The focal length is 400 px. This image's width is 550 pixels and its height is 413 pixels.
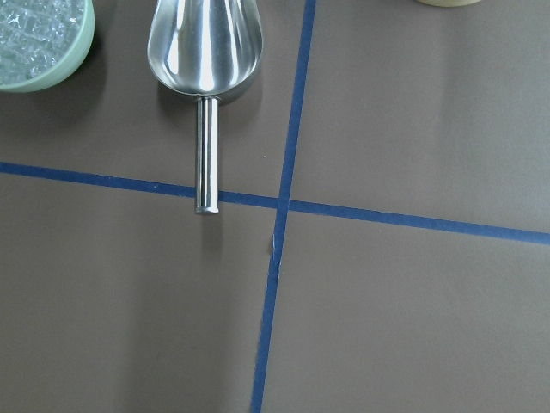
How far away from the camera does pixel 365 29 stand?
1.215ft

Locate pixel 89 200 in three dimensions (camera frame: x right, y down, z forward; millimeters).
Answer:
(-171, -5, 365)

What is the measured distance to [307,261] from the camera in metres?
0.358

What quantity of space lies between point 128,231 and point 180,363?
5.03 inches

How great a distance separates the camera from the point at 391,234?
1.176ft

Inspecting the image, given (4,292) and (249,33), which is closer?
(249,33)

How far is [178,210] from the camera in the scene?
363 mm

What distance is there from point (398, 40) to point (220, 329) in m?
0.311

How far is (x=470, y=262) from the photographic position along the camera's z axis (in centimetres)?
35.6

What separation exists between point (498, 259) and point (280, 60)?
0.268 metres

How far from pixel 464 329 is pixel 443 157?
0.155 metres

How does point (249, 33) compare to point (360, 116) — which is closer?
point (249, 33)

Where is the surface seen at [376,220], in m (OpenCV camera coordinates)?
(0.091, 0.014, 0.359)

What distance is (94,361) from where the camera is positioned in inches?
14.03

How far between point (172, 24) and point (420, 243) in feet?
0.947

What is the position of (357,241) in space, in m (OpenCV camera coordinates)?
(0.073, 0.033, 0.358)

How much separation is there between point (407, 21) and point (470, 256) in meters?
0.224

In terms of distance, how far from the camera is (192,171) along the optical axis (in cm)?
36.5

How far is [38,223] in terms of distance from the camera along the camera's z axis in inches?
14.36

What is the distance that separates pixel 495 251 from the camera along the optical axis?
1.168ft
